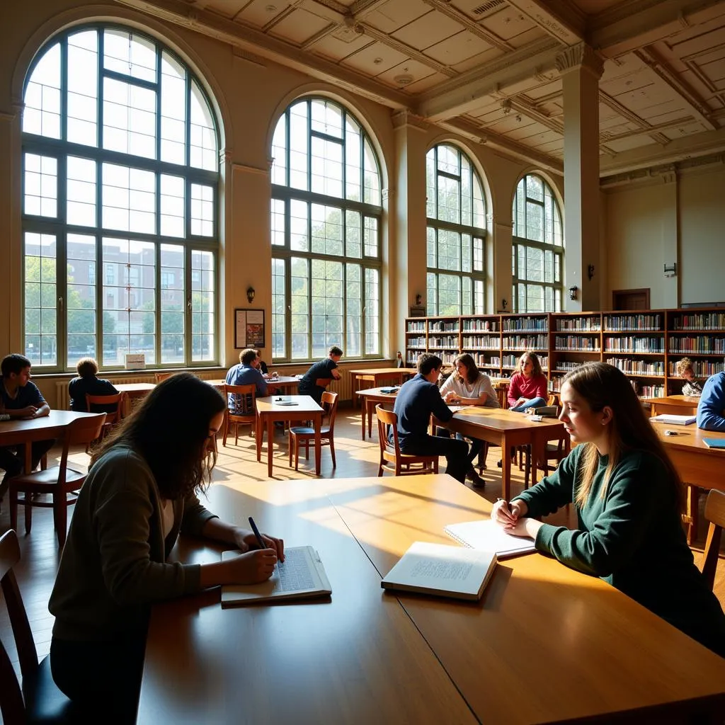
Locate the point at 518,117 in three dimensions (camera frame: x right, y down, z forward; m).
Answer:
(3.25, -5.10, 11.41)

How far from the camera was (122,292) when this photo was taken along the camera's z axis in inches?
306

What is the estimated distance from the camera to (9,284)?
21.6 ft

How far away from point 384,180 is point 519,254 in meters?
4.54

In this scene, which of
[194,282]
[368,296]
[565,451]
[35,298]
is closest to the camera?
[565,451]

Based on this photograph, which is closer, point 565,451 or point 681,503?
point 681,503

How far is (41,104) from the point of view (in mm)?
6988

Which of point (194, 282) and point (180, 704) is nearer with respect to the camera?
point (180, 704)

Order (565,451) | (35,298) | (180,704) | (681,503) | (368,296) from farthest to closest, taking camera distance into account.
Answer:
(368,296) → (35,298) → (565,451) → (681,503) → (180,704)

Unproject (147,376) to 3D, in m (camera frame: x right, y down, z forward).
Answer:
(-3.03, 0.19, 7.75)

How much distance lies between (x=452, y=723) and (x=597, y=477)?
994mm

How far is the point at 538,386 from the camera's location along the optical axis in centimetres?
559

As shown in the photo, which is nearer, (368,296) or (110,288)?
(110,288)

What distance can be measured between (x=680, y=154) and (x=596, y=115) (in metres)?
5.29

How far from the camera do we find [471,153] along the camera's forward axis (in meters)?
12.2

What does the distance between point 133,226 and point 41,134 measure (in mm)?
1528

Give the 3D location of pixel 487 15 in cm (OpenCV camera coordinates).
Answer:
(181, -501, 793)

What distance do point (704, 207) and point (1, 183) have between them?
14.1 metres

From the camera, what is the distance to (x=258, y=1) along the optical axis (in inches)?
298

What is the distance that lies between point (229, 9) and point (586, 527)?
340 inches

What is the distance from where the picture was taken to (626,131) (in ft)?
40.0

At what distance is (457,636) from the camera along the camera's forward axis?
1156mm

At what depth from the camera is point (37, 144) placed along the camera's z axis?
274 inches
